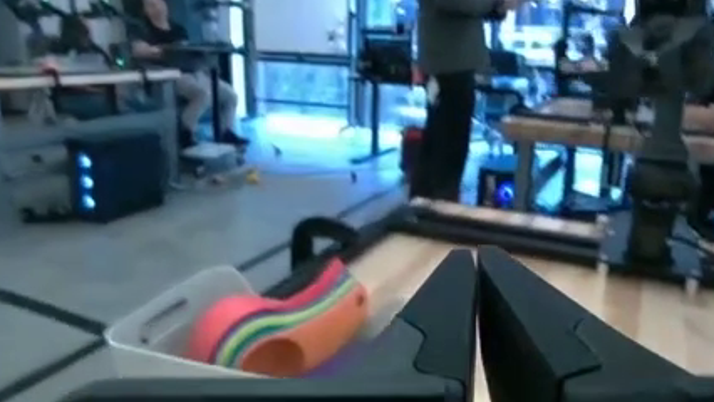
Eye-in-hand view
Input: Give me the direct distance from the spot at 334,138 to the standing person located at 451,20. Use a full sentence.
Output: The standing person located at 451,20 lies at a distance from the spot at 334,138 of about 10.9 feet.
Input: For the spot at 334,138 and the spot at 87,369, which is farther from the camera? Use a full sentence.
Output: Checking the spot at 334,138 against the spot at 87,369, the farther from the camera turns out to be the spot at 334,138.
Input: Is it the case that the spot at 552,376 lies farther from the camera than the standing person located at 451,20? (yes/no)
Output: No
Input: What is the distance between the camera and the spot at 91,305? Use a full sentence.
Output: The distance between the lens and the spot at 91,305 is 8.1 feet.
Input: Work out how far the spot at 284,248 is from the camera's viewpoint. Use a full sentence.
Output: In this image, the depth of the spot at 284,248 is roughly 10.1 feet.
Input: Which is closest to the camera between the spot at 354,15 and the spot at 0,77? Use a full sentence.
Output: In this photo, of the spot at 354,15 and the spot at 0,77, the one closer to the camera is the spot at 0,77.
